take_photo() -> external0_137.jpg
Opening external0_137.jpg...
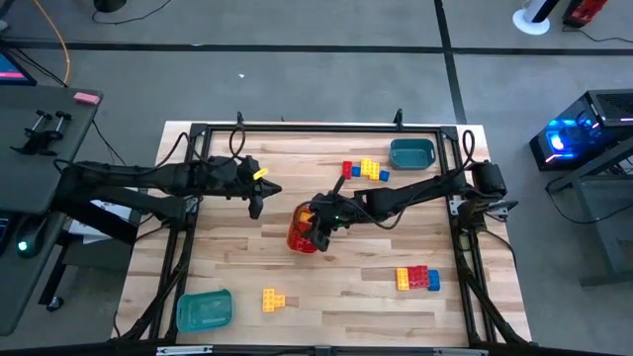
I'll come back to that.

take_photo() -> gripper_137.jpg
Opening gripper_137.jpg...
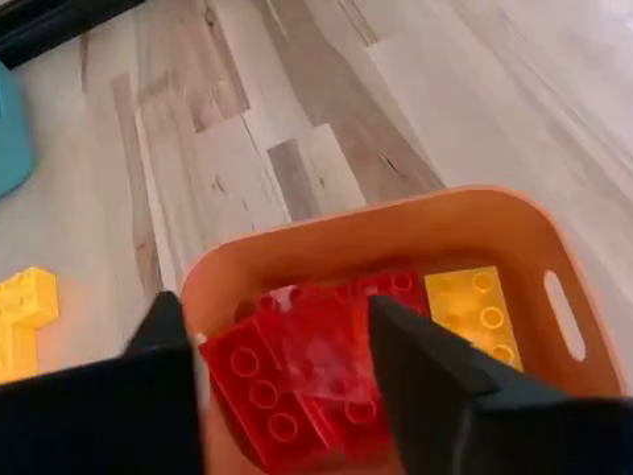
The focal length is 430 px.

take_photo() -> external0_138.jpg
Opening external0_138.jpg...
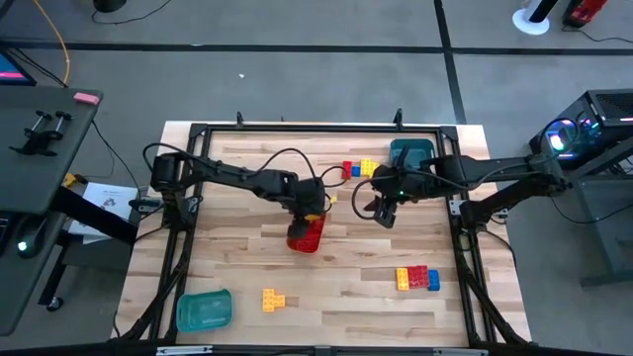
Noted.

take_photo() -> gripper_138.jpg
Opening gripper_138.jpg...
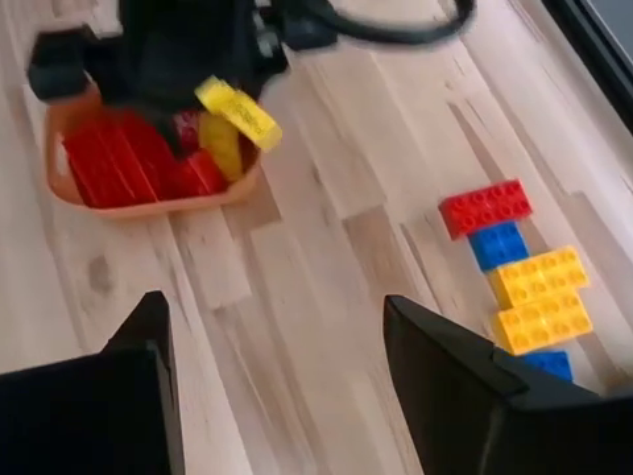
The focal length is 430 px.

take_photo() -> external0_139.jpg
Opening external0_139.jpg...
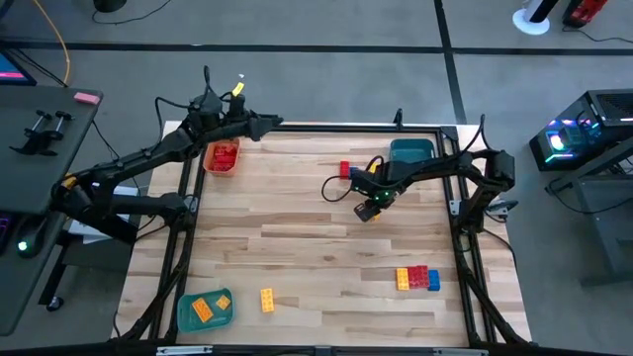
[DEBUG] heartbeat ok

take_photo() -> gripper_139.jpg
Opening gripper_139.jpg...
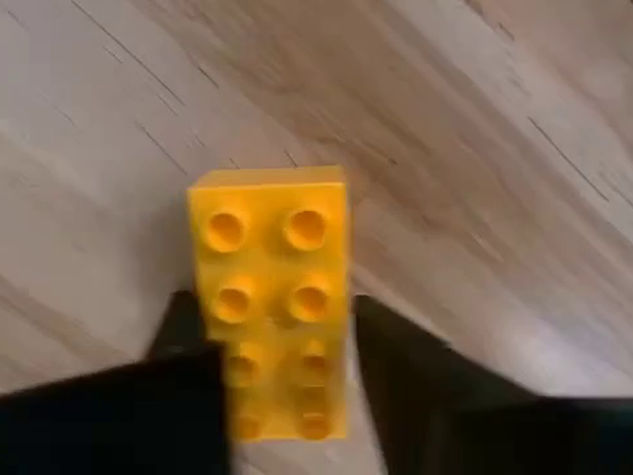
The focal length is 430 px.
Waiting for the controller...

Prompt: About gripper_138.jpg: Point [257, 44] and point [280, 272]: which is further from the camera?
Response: point [280, 272]

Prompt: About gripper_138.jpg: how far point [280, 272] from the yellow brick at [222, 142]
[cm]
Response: 11 centimeters

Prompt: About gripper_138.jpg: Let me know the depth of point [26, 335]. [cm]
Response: 31 centimeters

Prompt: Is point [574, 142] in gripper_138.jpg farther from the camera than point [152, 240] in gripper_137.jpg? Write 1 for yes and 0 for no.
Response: 1

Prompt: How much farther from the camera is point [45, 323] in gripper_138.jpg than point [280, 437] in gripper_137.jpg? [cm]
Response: 14 centimeters

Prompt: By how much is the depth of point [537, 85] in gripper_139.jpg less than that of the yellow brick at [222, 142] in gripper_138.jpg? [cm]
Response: 23 centimeters

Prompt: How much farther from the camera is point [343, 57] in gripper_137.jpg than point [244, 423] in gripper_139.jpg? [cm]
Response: 21 centimeters

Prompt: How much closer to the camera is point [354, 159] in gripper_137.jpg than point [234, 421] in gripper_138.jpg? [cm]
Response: 4 centimeters

